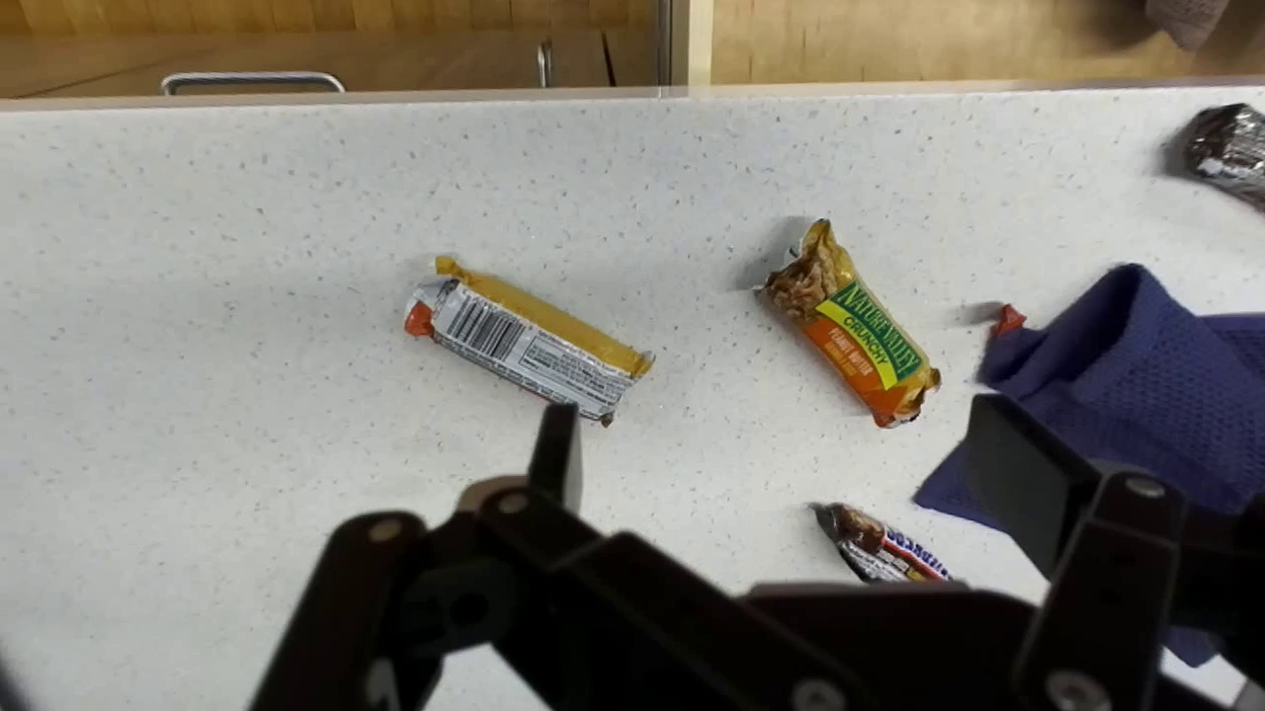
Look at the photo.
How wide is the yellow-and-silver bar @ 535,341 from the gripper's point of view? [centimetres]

Looks like 4.3 cm.

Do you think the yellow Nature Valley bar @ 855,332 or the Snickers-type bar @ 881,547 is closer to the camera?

The yellow Nature Valley bar is nearer.

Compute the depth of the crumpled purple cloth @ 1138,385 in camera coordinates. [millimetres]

The depth is 370 mm.

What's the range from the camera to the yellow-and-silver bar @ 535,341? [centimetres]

About 35.4 cm.

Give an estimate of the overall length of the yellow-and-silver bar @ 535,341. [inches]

Maybe 4.6 in.

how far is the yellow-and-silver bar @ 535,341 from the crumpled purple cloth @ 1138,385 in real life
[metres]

Around 0.308 m.

